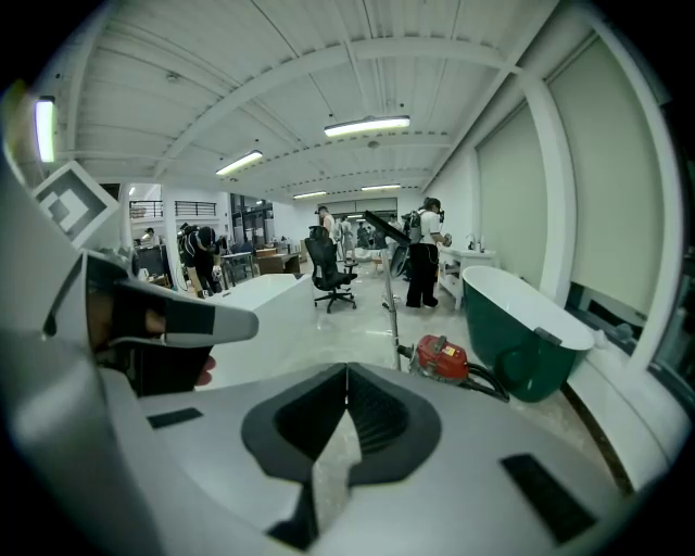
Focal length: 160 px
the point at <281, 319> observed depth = 134.1 cm
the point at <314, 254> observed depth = 209.3 cm
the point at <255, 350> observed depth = 100.4 cm
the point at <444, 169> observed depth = 317.3 cm
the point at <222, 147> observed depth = 204.9 cm
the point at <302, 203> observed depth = 479.9 cm
